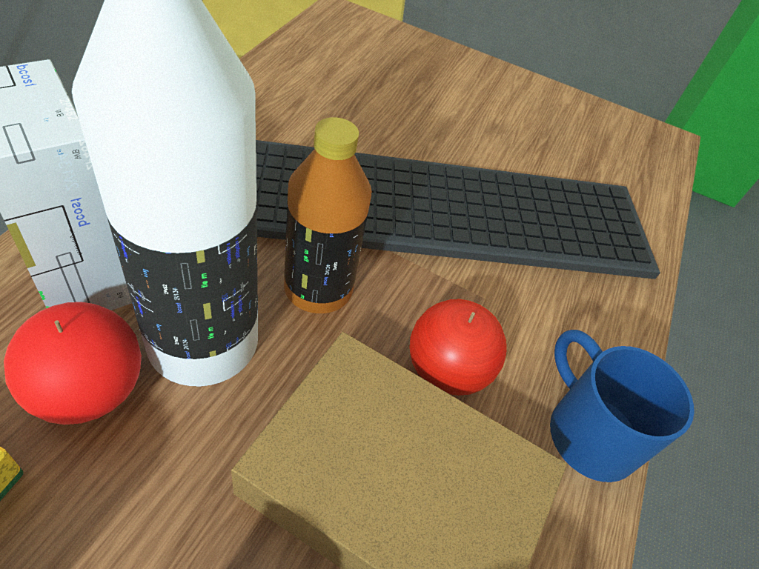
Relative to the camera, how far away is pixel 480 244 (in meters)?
0.573

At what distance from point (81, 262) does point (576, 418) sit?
38.1 cm

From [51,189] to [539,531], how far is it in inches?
14.94

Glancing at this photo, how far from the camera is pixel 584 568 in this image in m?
0.409

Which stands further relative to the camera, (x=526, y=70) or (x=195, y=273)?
(x=526, y=70)

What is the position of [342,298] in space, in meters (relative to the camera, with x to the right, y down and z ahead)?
(-0.032, 0.013, 0.507)

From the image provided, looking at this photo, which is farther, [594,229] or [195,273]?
[594,229]

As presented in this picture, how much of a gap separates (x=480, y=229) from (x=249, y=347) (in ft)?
0.858

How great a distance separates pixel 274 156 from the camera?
60.4 centimetres

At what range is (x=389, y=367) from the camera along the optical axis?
0.434 meters

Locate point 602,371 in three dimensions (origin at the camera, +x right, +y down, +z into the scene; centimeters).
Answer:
(17.7, 6.9, 46.2)

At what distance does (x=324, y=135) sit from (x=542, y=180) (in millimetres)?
337

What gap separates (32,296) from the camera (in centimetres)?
47.7

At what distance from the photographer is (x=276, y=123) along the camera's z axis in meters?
0.667

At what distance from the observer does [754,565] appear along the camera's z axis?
1141 mm

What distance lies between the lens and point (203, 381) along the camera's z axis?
0.445 m

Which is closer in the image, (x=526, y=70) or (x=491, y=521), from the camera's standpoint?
(x=491, y=521)
